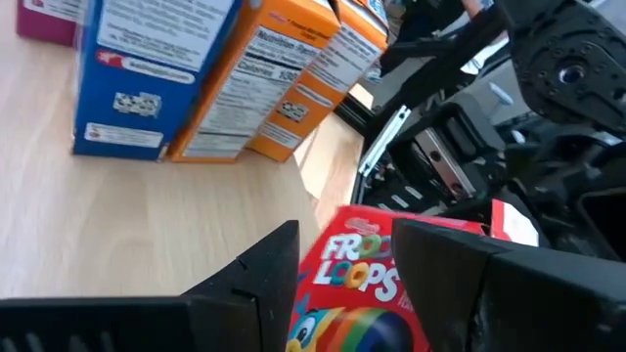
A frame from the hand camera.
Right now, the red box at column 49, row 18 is 19.9 cm from the gripper tips.
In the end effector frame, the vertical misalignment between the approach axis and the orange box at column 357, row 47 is 6.4 cm up.
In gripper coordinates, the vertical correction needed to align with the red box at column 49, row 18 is 8.0 cm up.
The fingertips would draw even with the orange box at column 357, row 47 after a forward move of 8.6 cm.
